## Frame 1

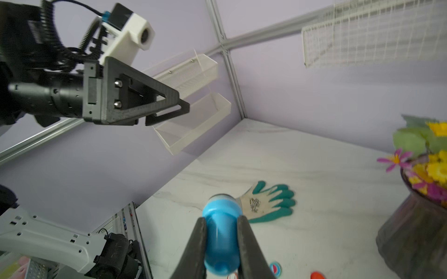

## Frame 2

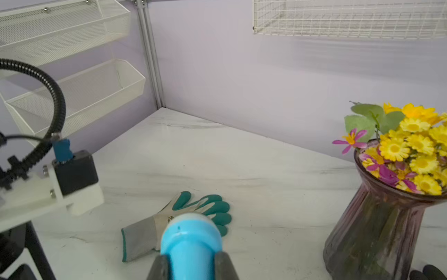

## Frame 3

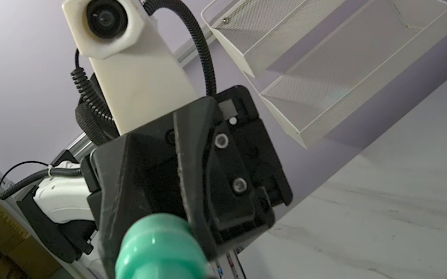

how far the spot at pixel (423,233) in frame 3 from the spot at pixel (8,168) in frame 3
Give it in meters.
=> 0.759 m
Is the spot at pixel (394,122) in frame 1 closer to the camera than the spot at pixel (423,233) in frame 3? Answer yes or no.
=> Yes
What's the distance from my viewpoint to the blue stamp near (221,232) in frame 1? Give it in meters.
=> 0.078 m
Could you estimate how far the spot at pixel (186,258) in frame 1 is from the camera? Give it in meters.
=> 0.059 m
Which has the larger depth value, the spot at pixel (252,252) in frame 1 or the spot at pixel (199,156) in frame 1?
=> The spot at pixel (199,156) in frame 1
